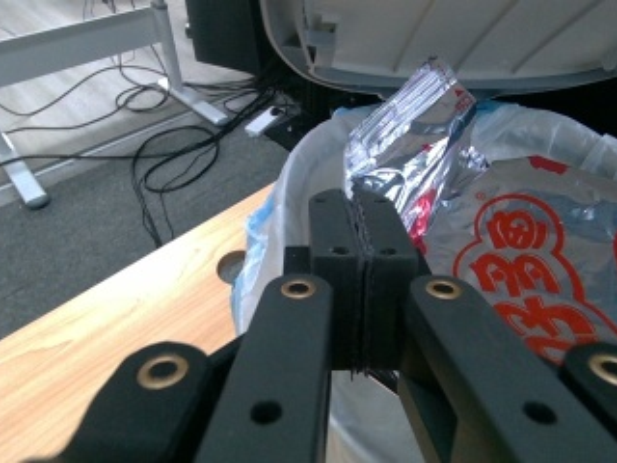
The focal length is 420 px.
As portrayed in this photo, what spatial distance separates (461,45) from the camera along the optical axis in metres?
0.193

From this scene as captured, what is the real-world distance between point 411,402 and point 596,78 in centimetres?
21.8

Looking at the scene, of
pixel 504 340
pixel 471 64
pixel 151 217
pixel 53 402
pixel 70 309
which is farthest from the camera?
pixel 151 217

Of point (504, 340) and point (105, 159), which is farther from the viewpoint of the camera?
point (105, 159)

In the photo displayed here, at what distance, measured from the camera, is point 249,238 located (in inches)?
9.80

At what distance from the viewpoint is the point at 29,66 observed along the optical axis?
1.512m

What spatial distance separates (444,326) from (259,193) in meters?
0.501

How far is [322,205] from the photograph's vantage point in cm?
11.6

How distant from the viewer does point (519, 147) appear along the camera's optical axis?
0.246 m

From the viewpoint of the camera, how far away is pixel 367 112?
0.234 meters

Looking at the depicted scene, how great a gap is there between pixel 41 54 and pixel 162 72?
67.8 cm

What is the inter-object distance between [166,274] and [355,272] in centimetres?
40.9

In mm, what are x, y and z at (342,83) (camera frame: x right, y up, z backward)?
(18, 77, -219)

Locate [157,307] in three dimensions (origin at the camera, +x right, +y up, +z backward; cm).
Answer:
(-15.4, -7.8, -43.0)

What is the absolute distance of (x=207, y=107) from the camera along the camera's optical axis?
6.127 feet

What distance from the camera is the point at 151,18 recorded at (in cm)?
170.6

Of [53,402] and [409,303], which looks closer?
[409,303]
